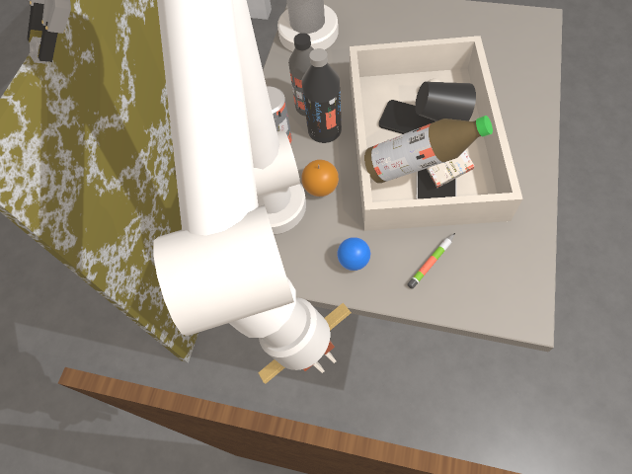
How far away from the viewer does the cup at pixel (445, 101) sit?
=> Looks like 93.6 cm.
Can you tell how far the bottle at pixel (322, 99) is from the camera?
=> Roughly 91.8 cm.
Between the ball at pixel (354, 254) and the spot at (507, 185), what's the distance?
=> About 29.1 cm, straight-line.
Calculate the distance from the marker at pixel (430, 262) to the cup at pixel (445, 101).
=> Best guess: 29.6 cm.
